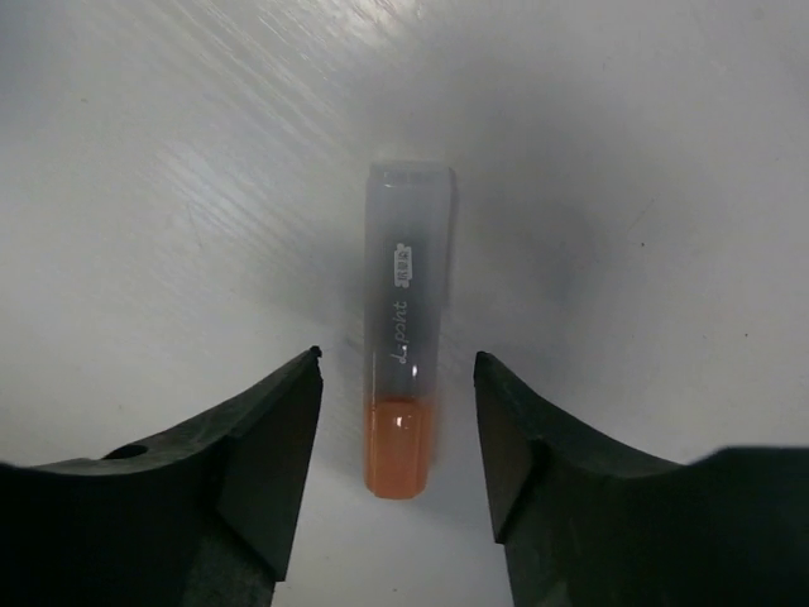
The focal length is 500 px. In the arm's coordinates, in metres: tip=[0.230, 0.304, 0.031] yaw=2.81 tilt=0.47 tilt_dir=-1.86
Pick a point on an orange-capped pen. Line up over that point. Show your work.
Orange-capped pen: at (405, 331)
Spot straight below the gripper: (397, 350)
Gap right in the picture: about 0.002 m
Gap up in the picture: about 0.006 m
Picture right, in the arm's axes = (cos(yaw), sin(yaw)) = (cos(2.81), sin(2.81)) = (-0.946, 0.326)
Picture up, in the arm's axes = (-sin(yaw), cos(yaw)) = (-0.326, -0.946)
Move = gap right * picture right + gap up * picture up = 0.002 * (-0.946, 0.326) + 0.006 * (-0.326, -0.946) = (-0.004, -0.005) m
Goal = tip + move = (0.230, 0.304) + (-0.004, -0.005) = (0.226, 0.299) m
Length of the move = sqrt((-0.004)^2 + (-0.005)^2) = 0.006 m
Lined up to begin with (within 0.02 m)? 0.006 < 0.02, so yes
